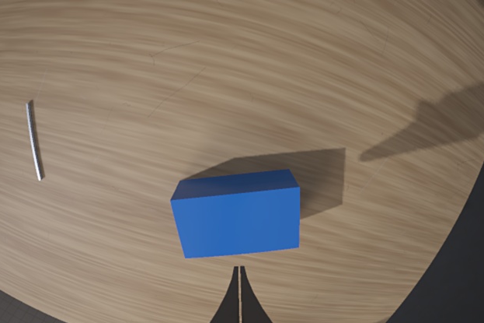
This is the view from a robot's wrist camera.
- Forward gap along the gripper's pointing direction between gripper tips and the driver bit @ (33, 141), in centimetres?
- 7.7 centimetres ahead.
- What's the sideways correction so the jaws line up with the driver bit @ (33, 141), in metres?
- Roughly 0.186 metres to the left for the driver bit @ (33, 141).
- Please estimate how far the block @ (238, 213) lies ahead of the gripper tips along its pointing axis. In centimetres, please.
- 4.4 centimetres or so.
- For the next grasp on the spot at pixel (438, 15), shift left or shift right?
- Pretty sure it's right.
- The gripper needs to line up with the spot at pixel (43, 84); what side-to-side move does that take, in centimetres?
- Around 16.6 centimetres to the left.
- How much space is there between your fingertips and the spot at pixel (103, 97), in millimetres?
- Something like 160 millimetres.
